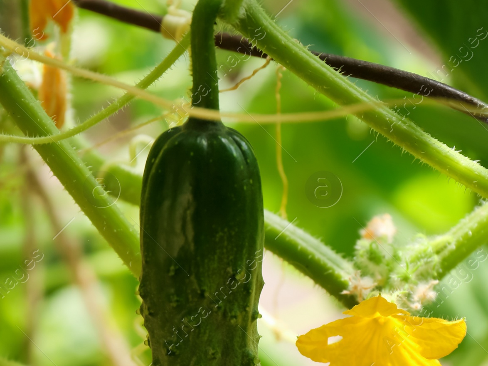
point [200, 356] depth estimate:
25.1 centimetres
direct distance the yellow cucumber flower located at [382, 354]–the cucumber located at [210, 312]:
4.2 centimetres
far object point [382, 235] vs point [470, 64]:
point [382, 235]
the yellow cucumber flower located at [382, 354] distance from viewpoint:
26.5 centimetres
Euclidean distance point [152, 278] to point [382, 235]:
7.1 centimetres
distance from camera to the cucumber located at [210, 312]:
25.0 centimetres
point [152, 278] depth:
25.1 centimetres
